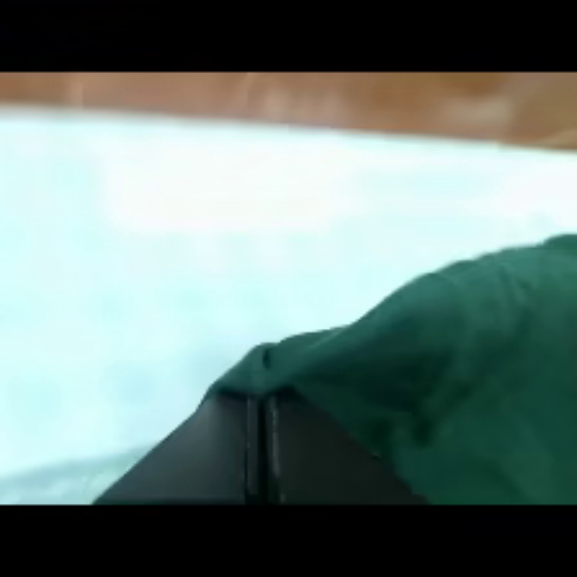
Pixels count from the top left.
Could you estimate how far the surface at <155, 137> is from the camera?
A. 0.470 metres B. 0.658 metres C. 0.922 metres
B
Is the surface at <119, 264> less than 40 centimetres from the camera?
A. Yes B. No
B
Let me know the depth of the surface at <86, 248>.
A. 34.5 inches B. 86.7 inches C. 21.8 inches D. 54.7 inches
C
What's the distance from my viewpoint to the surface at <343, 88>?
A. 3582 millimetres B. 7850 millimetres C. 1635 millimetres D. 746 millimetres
D
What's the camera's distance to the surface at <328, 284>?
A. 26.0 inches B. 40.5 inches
A
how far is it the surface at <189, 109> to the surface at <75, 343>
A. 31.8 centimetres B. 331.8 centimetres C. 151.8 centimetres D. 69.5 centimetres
A
